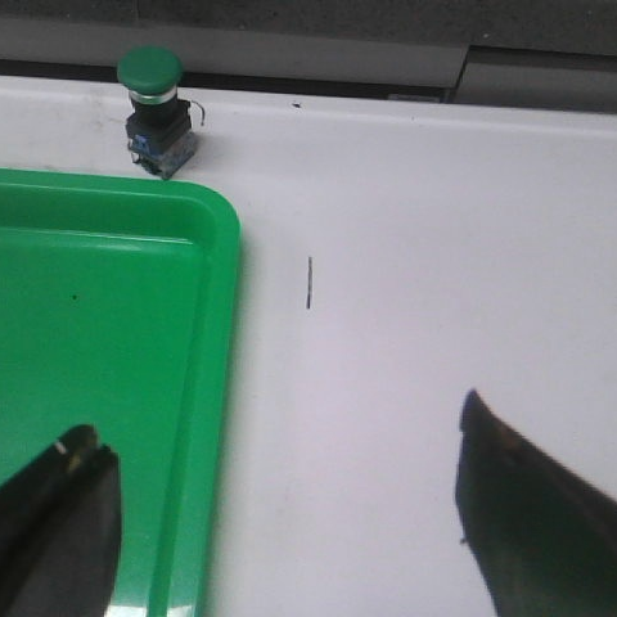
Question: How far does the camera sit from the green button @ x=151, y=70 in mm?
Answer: It's 368 mm away.

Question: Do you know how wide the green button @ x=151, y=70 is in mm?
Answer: Somewhere near 37 mm.

